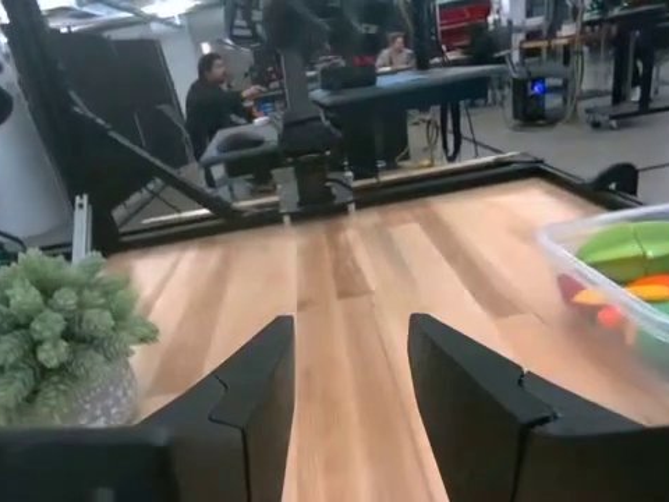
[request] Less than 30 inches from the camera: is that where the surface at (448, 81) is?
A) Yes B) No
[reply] B
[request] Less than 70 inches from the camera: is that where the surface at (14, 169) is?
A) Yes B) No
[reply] B
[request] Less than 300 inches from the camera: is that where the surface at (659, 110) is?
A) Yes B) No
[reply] A
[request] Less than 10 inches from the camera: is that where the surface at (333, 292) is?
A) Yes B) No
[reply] B
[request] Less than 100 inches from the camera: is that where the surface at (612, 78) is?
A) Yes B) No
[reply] B
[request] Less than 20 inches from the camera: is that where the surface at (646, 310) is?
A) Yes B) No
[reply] A
